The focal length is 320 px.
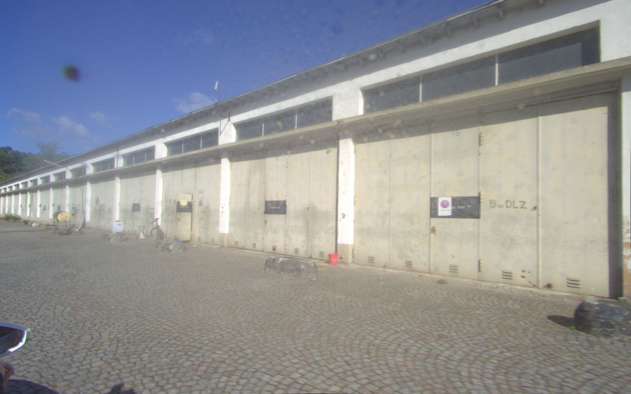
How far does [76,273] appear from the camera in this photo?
7293mm

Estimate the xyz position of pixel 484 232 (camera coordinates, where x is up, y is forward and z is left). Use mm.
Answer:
(-616, 6956, -3644)

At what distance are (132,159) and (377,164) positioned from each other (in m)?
17.4

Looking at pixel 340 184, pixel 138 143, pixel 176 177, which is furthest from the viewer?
pixel 138 143

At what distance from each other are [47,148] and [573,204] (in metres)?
94.6

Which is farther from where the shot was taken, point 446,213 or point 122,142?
point 122,142

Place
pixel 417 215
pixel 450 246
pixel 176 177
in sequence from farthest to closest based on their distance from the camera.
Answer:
pixel 176 177 → pixel 417 215 → pixel 450 246

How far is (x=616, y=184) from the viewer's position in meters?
5.64

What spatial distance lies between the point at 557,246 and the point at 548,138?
201cm

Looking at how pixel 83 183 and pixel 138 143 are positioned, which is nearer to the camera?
pixel 138 143

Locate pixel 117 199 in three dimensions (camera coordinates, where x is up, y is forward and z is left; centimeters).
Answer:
(24, 2085, 1284)

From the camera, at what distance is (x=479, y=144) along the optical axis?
279 inches

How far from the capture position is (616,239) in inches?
222

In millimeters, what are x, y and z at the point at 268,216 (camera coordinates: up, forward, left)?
(-467, 11469, 1673)

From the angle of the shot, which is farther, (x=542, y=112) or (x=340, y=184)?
(x=340, y=184)

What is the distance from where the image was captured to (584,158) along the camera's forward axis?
5941 millimetres

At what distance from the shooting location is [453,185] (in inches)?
292

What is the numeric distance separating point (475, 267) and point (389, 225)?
221cm

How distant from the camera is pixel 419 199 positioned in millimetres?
7934

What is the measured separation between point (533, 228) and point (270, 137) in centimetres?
785

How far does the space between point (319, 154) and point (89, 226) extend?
75.4ft

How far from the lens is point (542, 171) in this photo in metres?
6.34

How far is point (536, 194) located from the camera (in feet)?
20.9
